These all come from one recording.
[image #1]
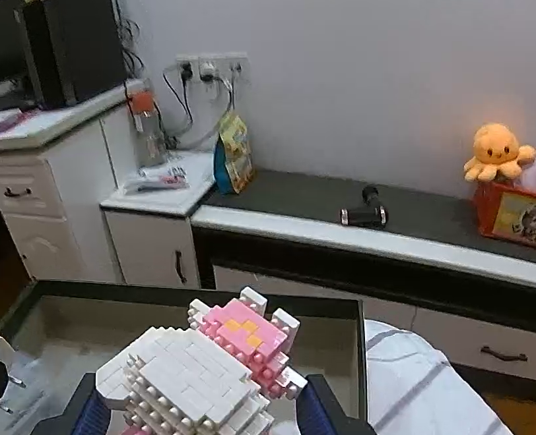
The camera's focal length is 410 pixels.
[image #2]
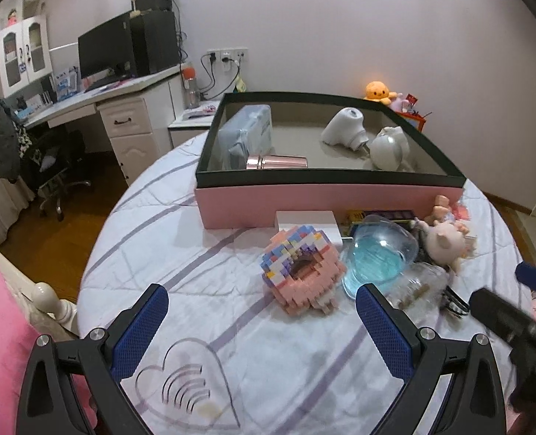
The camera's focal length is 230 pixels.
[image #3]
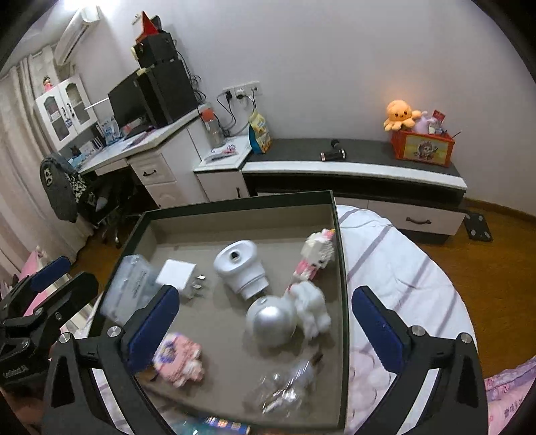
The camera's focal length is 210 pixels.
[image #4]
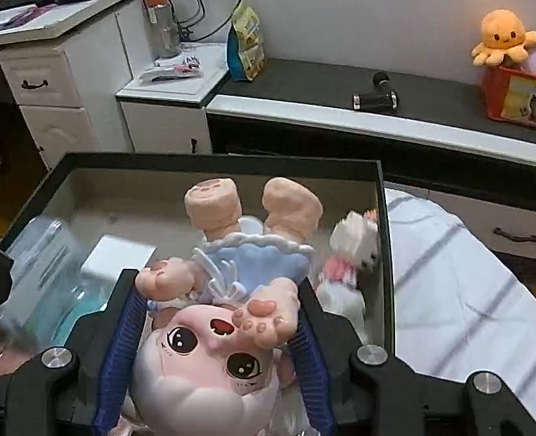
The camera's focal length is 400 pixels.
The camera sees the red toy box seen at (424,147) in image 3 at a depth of 0.720 metres.
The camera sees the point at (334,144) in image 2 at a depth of 0.306 metres.
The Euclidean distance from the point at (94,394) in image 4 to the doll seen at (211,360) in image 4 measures 0.029 metres.
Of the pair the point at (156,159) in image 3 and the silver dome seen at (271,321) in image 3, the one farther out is the point at (156,159) in image 3.
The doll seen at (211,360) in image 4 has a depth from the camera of 0.088 metres.
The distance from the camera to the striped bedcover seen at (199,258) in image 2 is 0.173 metres.
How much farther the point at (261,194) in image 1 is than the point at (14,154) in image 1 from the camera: 0.267 metres.
